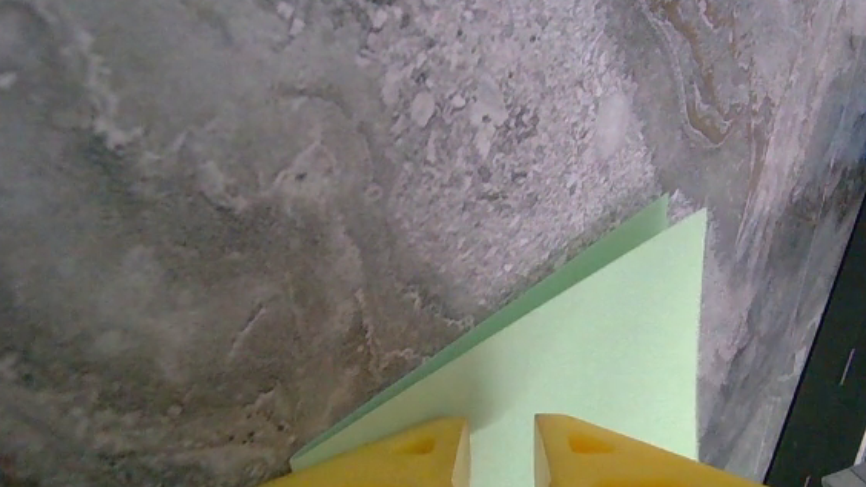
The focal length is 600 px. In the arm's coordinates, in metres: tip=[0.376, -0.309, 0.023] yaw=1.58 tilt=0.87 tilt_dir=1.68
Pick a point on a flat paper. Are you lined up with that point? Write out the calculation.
Flat paper: pixel (605, 358)
Going straight down, the gripper lands at: (460, 425)
Offset right in the image ≈ 0.046 m
Offset up in the image ≈ -0.011 m (as if seen from straight overhead; perspective puts the point's pixel above the landing spot)
Image right, in the arm's axes = (cos(yaw), sin(yaw)) = (cos(1.58), sin(1.58)) = (-0.009, 1.000)
Image up, in the arm's axes = (-sin(yaw), cos(yaw)) = (-1.000, -0.009)
Move = offset right × image right + offset up × image up = 0.046 × (-0.009, 1.000) + (-0.011) × (-1.000, -0.009) = (0.011, 0.046) m
Goal = tip + move = (0.376, -0.309) + (0.011, 0.046) = (0.387, -0.263) m
Length of the move = √(0.011² + 0.046²) = 0.047 m
Lined up (within 0.02 m)? 0.047 ≥ 0.02, so no
